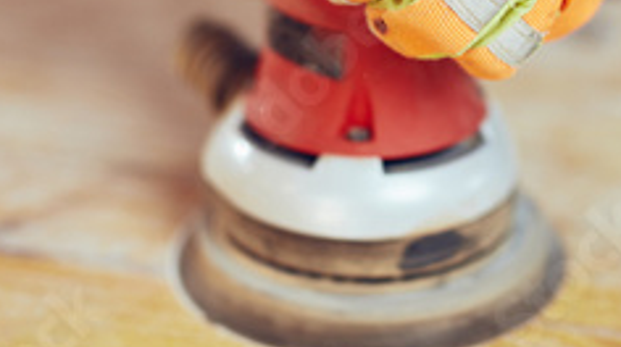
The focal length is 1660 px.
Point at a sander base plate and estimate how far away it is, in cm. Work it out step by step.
Pixel: (367, 300)
Endpoints: (174, 285), (553, 293)
Size in the image = sqrt((553 - 174)**2 + (293 - 285)**2) = 379 px
Actual size ~ 15.1 cm
Depth = focal length * actual size / size in the image = 1660 * 15.1 / 379 = 66.1 cm
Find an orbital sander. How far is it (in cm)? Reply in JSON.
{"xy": [348, 161], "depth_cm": 64.7}
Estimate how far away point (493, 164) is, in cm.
67.2
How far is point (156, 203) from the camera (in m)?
0.762
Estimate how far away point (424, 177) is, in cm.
64.9
